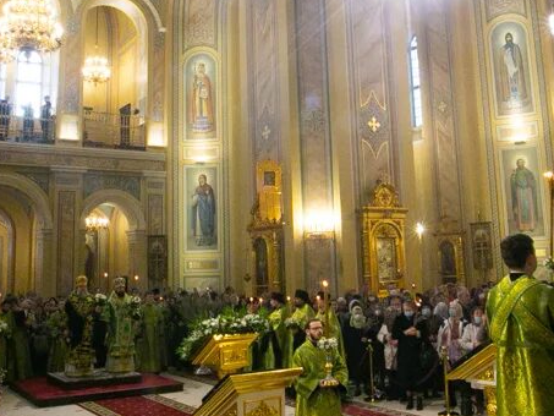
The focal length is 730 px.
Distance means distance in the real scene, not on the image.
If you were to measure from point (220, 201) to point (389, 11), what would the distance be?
7.41m

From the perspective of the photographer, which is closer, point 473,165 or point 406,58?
point 406,58

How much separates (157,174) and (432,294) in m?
9.13

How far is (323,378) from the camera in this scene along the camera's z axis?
5592 millimetres

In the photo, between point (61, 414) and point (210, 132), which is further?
point (210, 132)

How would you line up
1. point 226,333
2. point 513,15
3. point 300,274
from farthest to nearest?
point 513,15 → point 300,274 → point 226,333

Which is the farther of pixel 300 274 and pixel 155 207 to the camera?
pixel 155 207

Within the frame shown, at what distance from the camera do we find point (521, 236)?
3.51m

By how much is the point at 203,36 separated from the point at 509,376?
1670 cm

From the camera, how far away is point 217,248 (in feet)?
61.3

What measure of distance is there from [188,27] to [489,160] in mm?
8536

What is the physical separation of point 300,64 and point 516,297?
9666mm

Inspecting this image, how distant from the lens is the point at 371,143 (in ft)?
42.4

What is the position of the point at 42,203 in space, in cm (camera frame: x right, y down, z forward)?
(-564, -15, 1765)

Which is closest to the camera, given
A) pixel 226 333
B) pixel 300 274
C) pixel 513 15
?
pixel 226 333

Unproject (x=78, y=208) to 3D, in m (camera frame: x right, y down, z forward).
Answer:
(-4.84, -0.04, 17.94)

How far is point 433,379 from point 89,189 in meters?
11.7

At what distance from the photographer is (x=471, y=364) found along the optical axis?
5.38m

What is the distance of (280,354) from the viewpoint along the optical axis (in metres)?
8.32

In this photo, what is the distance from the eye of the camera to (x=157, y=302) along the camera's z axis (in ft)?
41.3

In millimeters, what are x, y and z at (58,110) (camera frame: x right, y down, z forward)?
(-5447, -2464, 18054)

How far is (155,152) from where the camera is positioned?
19.1 meters

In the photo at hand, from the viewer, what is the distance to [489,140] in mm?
17831
